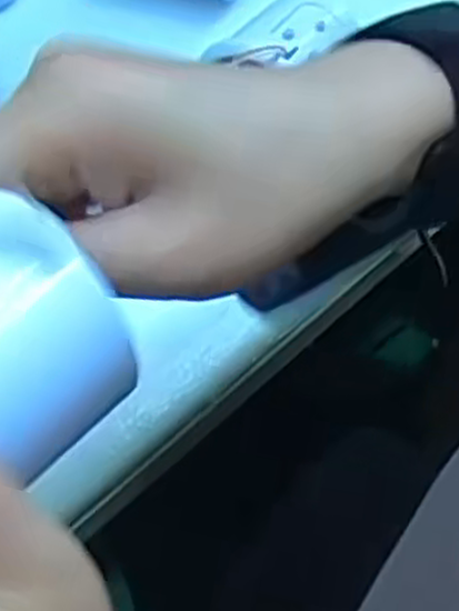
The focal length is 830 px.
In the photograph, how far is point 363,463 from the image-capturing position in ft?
1.670

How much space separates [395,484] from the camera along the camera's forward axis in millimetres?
511

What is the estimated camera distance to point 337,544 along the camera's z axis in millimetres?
519

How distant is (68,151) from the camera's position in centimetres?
17.0

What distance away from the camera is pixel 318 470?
0.510m

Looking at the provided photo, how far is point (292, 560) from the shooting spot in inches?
20.43

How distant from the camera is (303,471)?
51.0 centimetres

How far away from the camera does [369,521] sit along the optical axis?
1.693 ft

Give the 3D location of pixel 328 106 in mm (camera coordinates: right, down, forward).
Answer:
(21, -43, 199)

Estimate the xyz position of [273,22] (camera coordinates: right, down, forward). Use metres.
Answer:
(0.016, -0.111, 0.357)

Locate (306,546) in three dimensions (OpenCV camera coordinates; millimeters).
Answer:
(48, 152, 519)

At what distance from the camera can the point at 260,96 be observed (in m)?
0.193
